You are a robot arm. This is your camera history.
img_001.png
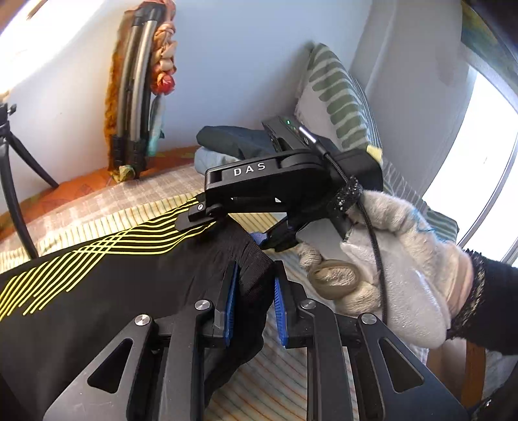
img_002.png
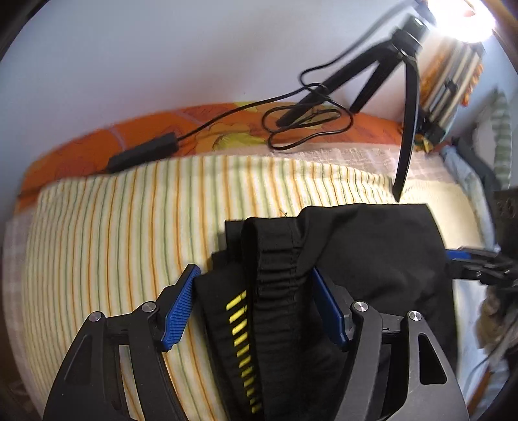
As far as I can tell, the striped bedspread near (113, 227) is 12 cm from the camera.
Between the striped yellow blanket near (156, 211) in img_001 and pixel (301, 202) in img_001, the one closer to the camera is pixel (301, 202) in img_001.
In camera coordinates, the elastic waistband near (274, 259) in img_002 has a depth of 11 cm.
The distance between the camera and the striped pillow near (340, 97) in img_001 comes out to 53 cm.
